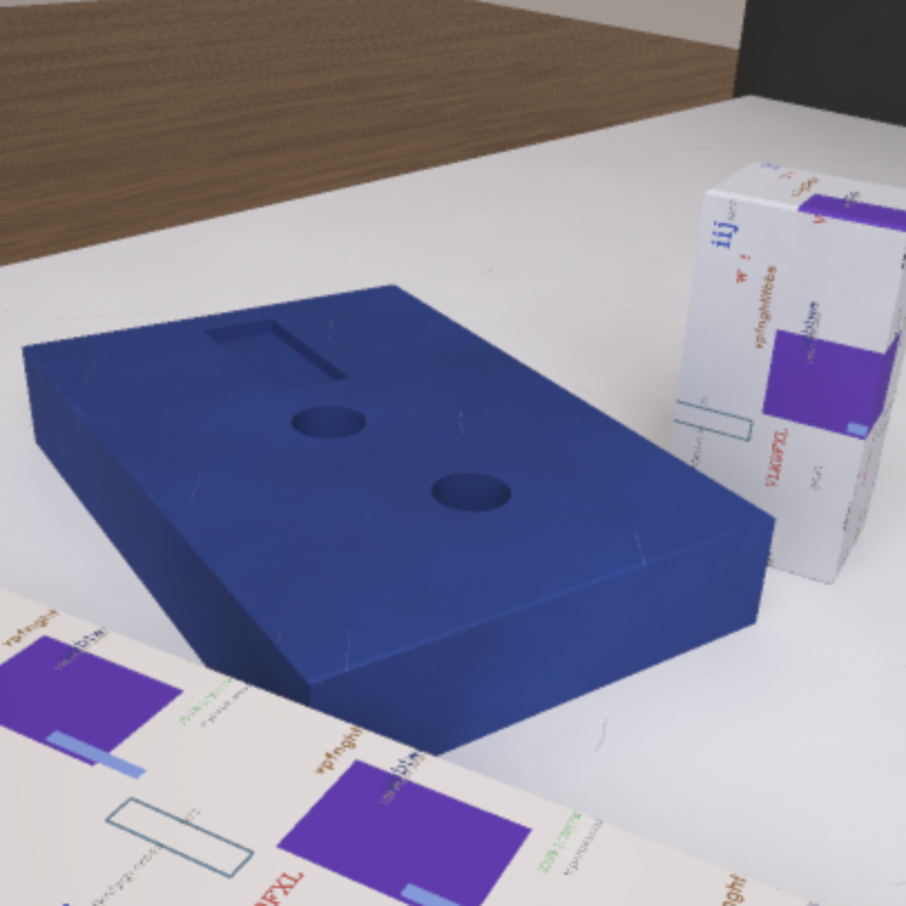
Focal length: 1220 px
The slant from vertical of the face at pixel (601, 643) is 0°.
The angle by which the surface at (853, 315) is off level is 90°.
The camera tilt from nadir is 63°.
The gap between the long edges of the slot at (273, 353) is 18 millimeters.
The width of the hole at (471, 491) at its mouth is 15 millimeters.
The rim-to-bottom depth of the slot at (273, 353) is 4 millimeters.
